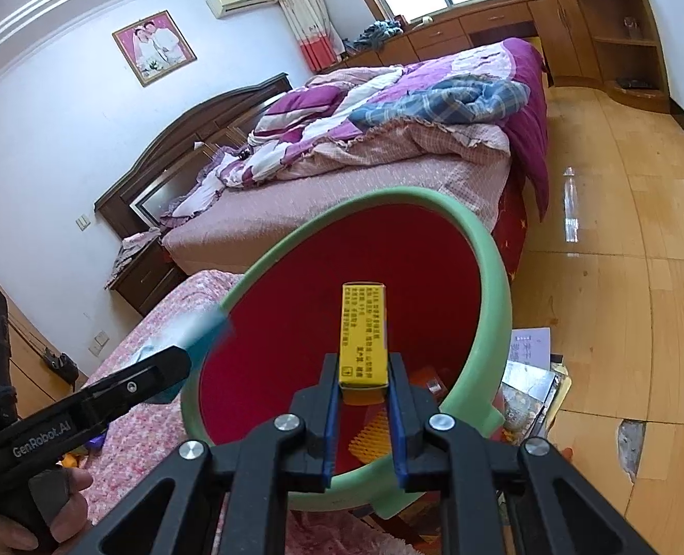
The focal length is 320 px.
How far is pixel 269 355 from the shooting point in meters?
0.30

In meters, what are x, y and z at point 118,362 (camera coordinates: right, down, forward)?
(-0.367, 0.136, 0.409)

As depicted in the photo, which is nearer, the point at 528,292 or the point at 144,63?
the point at 528,292

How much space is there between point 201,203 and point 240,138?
88.1 centimetres

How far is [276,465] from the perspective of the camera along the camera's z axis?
6.2 cm

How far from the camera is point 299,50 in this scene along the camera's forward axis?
9.164ft

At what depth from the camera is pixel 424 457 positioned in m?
0.07

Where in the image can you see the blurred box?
[200, 332]

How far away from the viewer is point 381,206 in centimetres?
25.9

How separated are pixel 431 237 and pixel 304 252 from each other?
0.13 meters

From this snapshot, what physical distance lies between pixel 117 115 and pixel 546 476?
268.4 centimetres

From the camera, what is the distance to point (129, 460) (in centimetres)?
21.8

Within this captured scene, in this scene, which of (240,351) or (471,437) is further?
(240,351)

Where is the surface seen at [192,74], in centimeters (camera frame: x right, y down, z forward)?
(-129.0, -171.2, 205.2)

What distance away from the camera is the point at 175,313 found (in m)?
0.41

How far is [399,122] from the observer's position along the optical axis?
0.57 meters

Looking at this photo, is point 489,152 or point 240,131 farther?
point 240,131

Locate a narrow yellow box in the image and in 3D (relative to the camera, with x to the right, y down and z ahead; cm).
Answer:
(364, 332), at (0.8, 2.0, 11.2)

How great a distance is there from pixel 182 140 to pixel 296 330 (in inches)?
94.01
